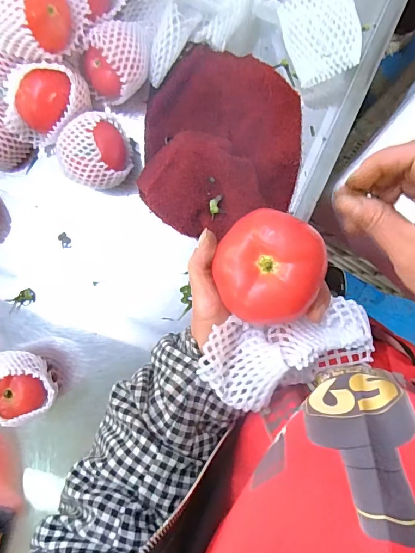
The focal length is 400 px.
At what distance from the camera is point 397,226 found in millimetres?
243

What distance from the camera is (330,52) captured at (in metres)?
0.406

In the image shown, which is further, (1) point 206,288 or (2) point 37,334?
(2) point 37,334

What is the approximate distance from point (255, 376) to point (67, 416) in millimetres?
316

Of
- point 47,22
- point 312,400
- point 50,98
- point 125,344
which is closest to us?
point 312,400

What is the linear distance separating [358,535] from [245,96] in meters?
0.408

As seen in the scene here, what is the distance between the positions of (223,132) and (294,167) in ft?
0.291

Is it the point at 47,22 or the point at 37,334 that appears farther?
the point at 37,334

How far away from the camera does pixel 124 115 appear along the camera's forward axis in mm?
471

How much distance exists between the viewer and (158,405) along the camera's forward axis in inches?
11.65

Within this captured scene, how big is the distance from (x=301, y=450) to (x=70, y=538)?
0.190m

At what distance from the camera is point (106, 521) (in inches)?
10.61

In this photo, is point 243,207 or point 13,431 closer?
point 243,207

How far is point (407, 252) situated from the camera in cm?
24.1

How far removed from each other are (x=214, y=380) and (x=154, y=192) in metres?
0.223

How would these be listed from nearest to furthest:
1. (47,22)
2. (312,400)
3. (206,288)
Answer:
1. (312,400)
2. (206,288)
3. (47,22)

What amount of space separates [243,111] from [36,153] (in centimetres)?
24.9

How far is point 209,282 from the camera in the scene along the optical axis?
28.4 cm

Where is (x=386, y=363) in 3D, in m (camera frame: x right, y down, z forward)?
(0.174, 0.085, 0.388)

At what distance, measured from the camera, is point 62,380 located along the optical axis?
501mm

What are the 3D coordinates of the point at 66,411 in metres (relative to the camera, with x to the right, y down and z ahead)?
(-0.177, 0.170, 0.500)

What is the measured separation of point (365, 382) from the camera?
0.812 feet

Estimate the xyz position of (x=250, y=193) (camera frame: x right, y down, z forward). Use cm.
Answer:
(4.4, -8.5, 40.8)
